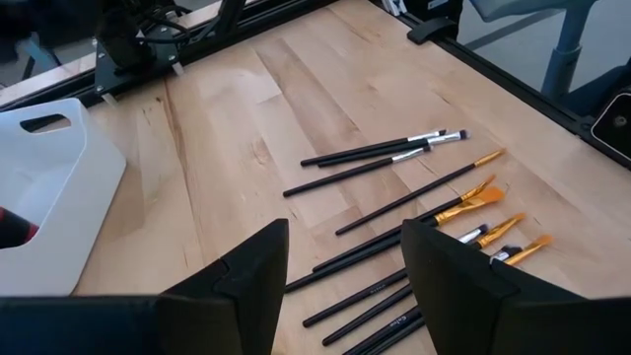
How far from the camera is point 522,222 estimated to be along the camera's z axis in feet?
0.778

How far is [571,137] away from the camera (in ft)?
0.894

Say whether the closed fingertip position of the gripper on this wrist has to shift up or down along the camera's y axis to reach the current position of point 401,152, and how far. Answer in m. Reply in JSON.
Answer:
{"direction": "up", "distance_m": 0.045}

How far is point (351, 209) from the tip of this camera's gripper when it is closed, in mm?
165

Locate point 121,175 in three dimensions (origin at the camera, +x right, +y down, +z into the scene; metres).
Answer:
(-0.221, -0.006, 0.357)

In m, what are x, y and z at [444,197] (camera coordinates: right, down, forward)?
(0.104, 0.014, 0.262)

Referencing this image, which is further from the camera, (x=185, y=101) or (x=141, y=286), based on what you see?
(x=185, y=101)

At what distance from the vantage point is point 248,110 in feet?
1.258

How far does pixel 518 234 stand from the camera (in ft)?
0.761

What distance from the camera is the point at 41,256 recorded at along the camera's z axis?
0.799ft

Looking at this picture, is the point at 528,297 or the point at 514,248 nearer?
the point at 528,297

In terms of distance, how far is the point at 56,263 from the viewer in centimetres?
25.6

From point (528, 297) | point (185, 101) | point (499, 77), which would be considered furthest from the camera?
point (185, 101)

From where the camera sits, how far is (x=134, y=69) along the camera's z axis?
45.7cm

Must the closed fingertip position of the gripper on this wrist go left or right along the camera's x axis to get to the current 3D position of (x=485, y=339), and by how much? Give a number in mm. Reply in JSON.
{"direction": "right", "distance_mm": 23}

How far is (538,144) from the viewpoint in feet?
0.902

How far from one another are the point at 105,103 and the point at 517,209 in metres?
0.531

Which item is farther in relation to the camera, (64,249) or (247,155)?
(247,155)

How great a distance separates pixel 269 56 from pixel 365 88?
0.534 feet

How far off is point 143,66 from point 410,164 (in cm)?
40.5

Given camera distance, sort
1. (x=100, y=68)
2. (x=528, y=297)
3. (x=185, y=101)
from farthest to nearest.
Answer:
(x=100, y=68) > (x=185, y=101) > (x=528, y=297)

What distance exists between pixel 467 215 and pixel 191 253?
0.763 feet

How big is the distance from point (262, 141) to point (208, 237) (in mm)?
117

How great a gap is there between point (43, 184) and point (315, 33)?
0.397 m

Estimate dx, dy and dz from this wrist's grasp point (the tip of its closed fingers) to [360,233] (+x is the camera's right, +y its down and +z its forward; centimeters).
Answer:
(2.4, 2.4, 14.8)

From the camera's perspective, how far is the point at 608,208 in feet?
0.757

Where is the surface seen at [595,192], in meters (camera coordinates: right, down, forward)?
(0.210, 0.009, 0.240)
